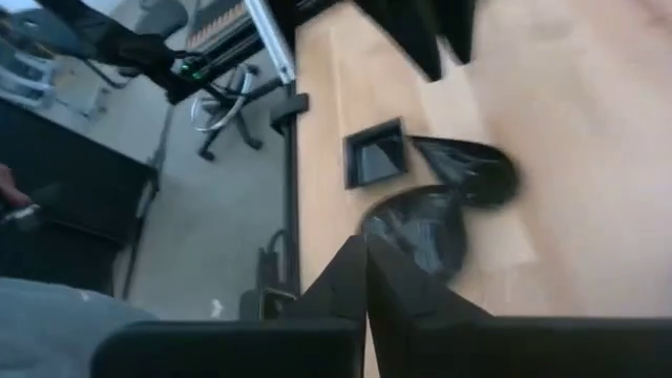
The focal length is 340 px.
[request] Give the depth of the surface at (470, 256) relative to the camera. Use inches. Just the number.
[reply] 9.9
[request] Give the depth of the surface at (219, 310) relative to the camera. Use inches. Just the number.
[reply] 56.1
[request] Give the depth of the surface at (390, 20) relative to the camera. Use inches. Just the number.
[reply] 8.2
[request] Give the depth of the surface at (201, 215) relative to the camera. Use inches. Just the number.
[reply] 69.7
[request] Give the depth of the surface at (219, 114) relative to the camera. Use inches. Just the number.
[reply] 76.8
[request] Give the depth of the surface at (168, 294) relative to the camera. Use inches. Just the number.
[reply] 64.6
